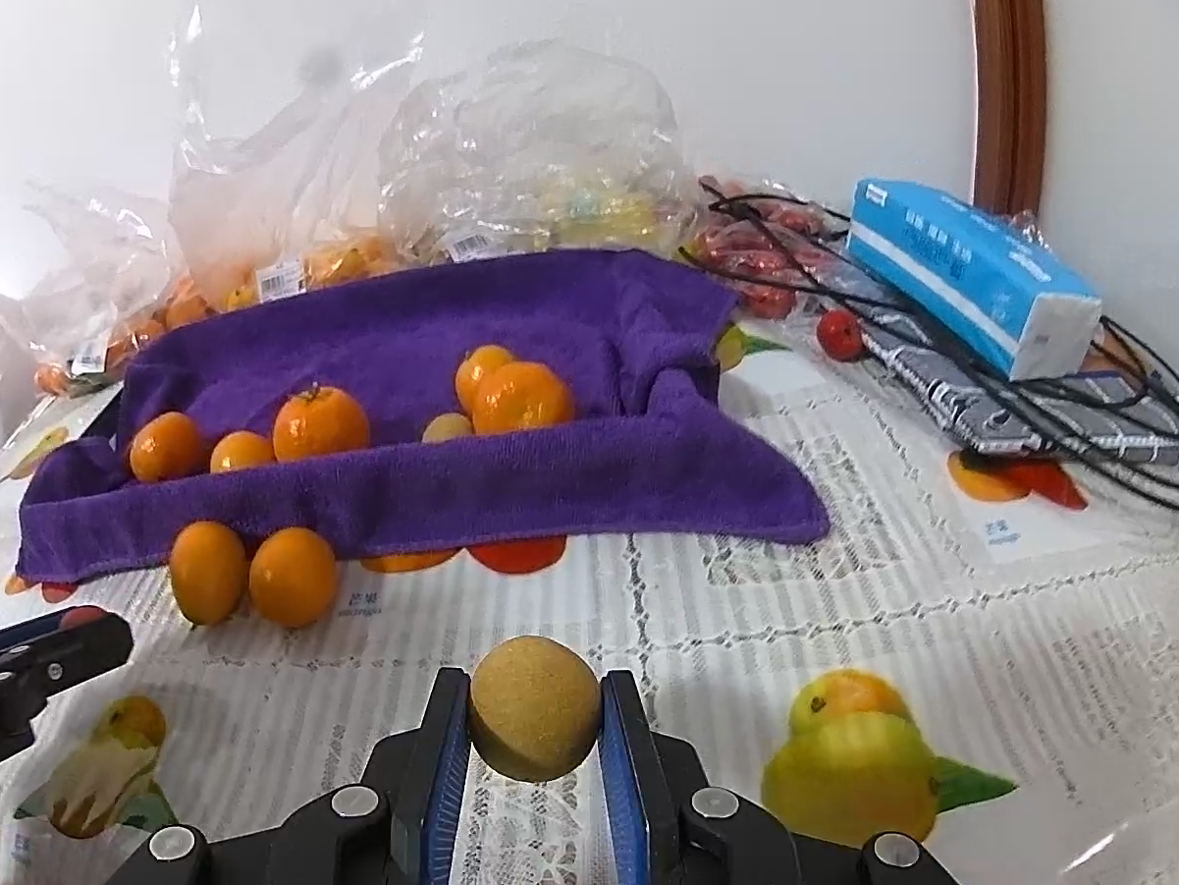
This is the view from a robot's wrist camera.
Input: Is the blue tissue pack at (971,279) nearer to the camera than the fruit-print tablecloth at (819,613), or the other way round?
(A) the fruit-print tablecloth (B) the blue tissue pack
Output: (A)
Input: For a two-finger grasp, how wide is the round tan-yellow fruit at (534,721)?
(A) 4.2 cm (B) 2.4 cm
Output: (B)
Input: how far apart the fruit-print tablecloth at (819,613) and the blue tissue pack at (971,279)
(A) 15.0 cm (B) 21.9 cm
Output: (B)
